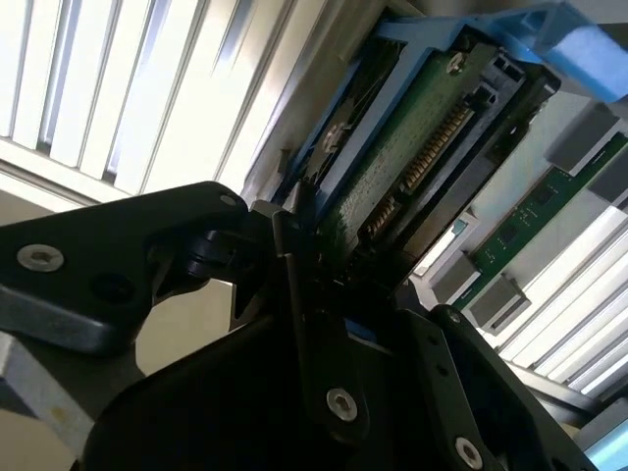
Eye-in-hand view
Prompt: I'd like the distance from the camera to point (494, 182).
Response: about 9.1 inches

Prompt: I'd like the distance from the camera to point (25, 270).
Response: about 2.5 inches

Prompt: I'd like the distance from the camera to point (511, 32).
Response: about 3.6 inches

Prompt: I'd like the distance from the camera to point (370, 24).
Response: about 6.9 inches

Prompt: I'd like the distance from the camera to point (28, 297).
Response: about 2.4 inches

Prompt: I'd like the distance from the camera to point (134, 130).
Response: about 9.2 inches

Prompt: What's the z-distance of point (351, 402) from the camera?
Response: about 2.7 inches

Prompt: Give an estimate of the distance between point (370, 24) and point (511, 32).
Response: about 3.9 inches

